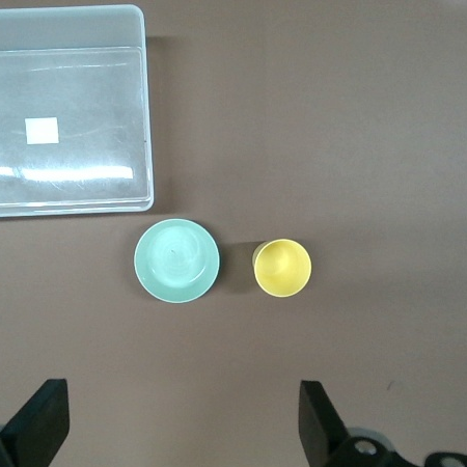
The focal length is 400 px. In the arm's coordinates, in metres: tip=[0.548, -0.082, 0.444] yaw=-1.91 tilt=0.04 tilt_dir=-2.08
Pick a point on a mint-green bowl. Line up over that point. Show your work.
Mint-green bowl: at (176, 261)
Where the gripper would land: (190, 267)
Gap right in the picture ≈ -0.021 m
Gap up in the picture ≈ 0.009 m
Picture right, in the arm's axes = (cos(yaw), sin(yaw)) = (cos(-1.91), sin(-1.91)) = (-0.333, -0.943)
Picture up, in the arm's axes = (-sin(yaw), cos(yaw)) = (0.943, -0.333)
Move = gap right * picture right + gap up * picture up = -0.021 * (-0.333, -0.943) + 0.009 * (0.943, -0.333) = (0.015, 0.017) m
New position = tip + move = (0.548, -0.082) + (0.015, 0.017) = (0.563, -0.065) m
Length of the move = sqrt(0.015^2 + 0.017^2) = 0.023 m
Lined up before moving (within 0.02 m)? 0.023 >= 0.02, so no
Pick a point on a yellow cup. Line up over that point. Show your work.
Yellow cup: at (282, 267)
Where the gripper would land: (190, 267)
Gap right in the picture ≈ 0.130 m
Gap up in the picture ≈ 0.002 m
Picture right, in the arm's axes = (cos(yaw), sin(yaw)) = (cos(-1.91), sin(-1.91)) = (-0.333, -0.943)
Picture up, in the arm's axes = (-sin(yaw), cos(yaw)) = (0.943, -0.333)
Move = gap right * picture right + gap up * picture up = 0.130 * (-0.333, -0.943) + 0.002 * (0.943, -0.333) = (-0.041, -0.123) m
New position = tip + move = (0.548, -0.082) + (-0.041, -0.123) = (0.507, -0.205) m
Length of the move = sqrt((-0.041)^2 + (-0.123)^2) = 0.130 m
Lined up before moving (within 0.02 m)? 0.130 >= 0.02, so no
